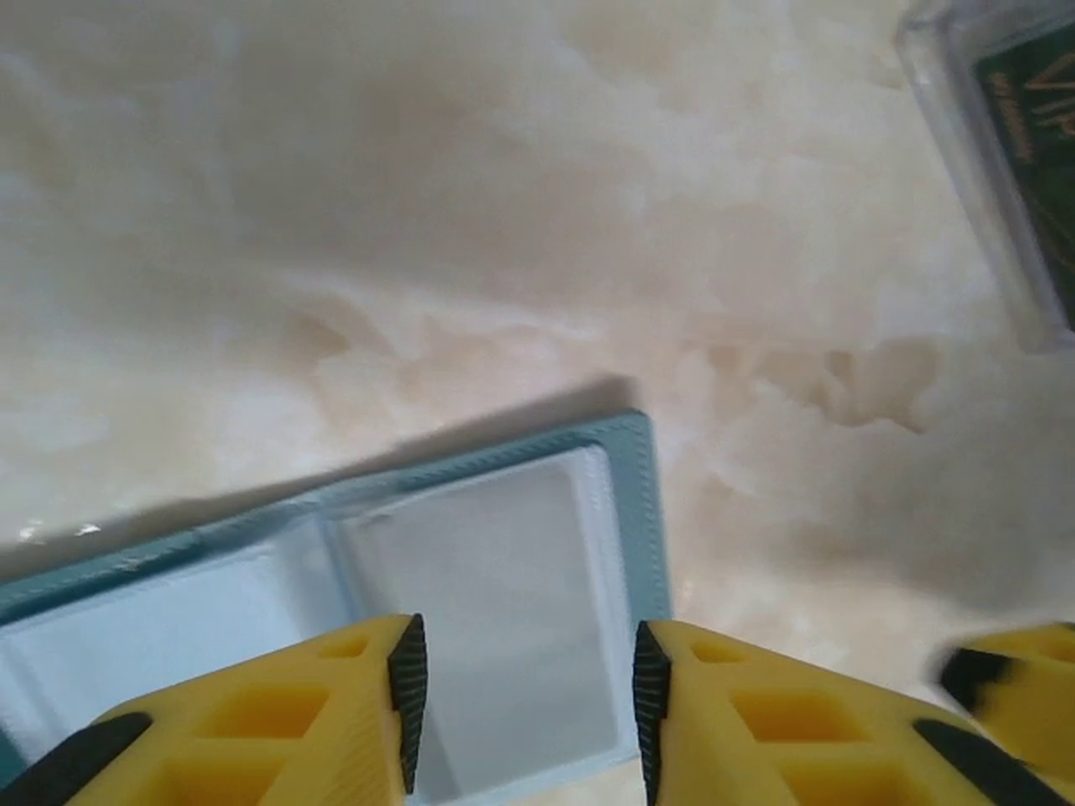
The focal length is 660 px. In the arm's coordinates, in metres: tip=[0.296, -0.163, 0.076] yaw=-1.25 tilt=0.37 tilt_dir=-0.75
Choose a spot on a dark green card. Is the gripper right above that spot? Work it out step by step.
Dark green card: at (1027, 160)
Spot straight below the gripper: (443, 486)
Offset right in the picture ≈ 0.142 m
Offset up in the picture ≈ 0.073 m
Picture right, in the arm's axes = (cos(yaw), sin(yaw)) = (cos(-1.25), sin(-1.25)) = (0.315, -0.949)
Picture up, in the arm's axes = (-sin(yaw), cos(yaw)) = (0.949, 0.315)
Move = offset right × picture right + offset up × picture up = 0.142 × (0.315, -0.949) + 0.073 × (0.949, 0.315) = (0.114, -0.112) m
Goal = tip + move = (0.296, -0.163) + (0.114, -0.112) = (0.410, -0.275) m
Distance to move = √(0.114² + (-0.112)²) = 0.160 m
Lined up (within 0.02 m)? 0.160 ≥ 0.02, so no
